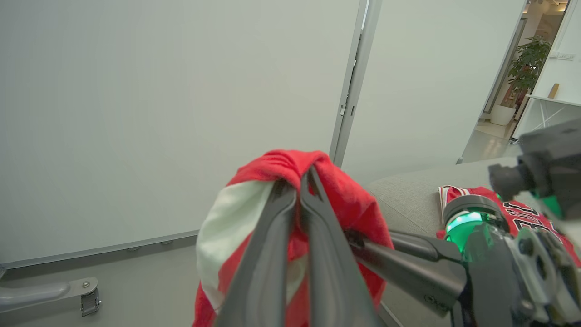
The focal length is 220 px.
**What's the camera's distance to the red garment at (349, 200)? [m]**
0.106 m, roughly.

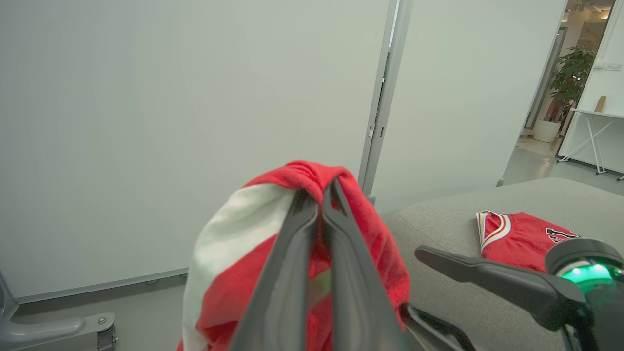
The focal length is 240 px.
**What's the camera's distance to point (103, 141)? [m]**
0.484 m, roughly.

